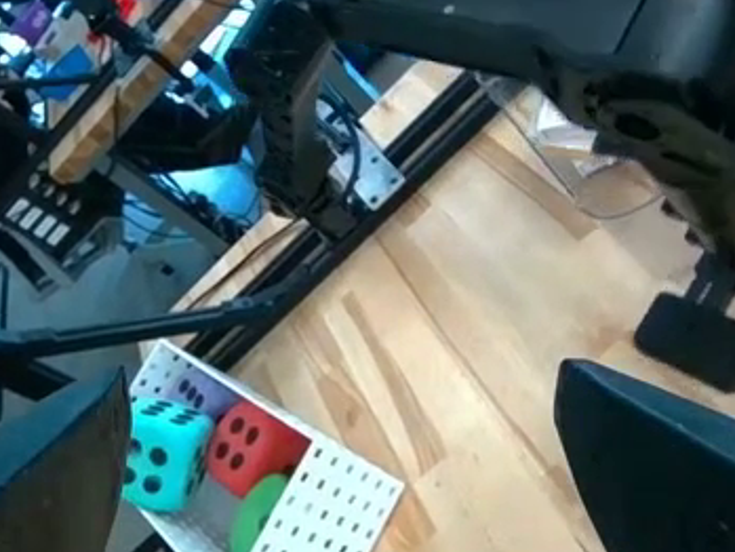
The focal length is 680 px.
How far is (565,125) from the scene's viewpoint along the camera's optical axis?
0.632 meters

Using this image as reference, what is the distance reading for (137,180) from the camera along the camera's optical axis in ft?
5.702

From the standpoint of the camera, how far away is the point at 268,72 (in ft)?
1.412

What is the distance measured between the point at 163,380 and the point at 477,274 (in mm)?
338

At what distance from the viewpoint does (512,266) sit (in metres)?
0.644

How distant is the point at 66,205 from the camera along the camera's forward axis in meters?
1.795

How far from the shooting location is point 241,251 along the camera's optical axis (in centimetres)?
92.5

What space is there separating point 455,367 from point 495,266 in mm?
104

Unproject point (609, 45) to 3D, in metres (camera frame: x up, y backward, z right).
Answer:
(0.092, -0.286, 0.096)

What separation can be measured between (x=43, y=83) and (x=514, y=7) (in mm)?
1720

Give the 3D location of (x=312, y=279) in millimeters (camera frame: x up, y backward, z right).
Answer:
(-4, -794, -65)

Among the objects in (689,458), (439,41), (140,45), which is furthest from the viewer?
(140,45)

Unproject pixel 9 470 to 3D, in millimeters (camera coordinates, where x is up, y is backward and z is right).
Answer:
(-20, -66, -37)

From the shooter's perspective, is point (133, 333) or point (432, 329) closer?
point (432, 329)

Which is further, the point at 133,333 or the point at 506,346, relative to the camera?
the point at 133,333

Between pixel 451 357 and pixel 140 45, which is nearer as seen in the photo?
pixel 451 357

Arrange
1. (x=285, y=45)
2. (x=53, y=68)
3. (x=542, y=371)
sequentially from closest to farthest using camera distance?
(x=285, y=45), (x=542, y=371), (x=53, y=68)

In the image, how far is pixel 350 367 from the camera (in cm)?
70.3

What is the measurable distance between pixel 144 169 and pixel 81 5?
440 millimetres

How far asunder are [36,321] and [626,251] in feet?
10.572

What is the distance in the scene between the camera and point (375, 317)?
0.717 metres

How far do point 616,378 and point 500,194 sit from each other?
61.5 centimetres

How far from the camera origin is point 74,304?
9.952 ft
